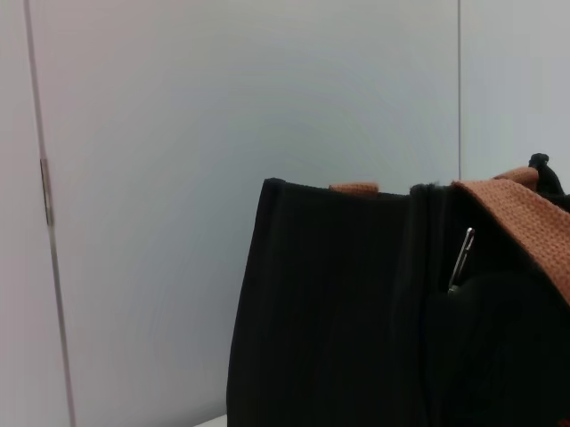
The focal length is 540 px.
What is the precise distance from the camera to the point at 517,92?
2.031 feet

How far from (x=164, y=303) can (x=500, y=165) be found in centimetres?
41.3

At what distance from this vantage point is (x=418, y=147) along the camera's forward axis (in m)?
0.541

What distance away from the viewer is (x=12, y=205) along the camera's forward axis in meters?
0.343

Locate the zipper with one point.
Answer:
[460, 258]

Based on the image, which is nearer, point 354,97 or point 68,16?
point 68,16

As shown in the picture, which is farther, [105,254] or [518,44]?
[518,44]

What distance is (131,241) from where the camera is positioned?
1.273 ft

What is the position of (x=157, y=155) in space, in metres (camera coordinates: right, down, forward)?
(-0.088, -0.044, 0.391)

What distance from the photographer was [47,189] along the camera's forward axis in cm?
35.3

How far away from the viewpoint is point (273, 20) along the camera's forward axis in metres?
0.433

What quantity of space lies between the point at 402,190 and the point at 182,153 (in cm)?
23.6

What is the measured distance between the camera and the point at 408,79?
52.3 cm

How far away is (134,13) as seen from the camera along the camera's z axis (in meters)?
0.371

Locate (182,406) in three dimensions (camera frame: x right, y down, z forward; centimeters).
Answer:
(-7.6, 14.9, 42.7)

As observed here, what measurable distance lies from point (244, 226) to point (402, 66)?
0.222 meters

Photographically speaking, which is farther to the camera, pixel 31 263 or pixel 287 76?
pixel 287 76

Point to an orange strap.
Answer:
(525, 218)

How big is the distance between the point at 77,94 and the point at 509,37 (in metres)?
0.471
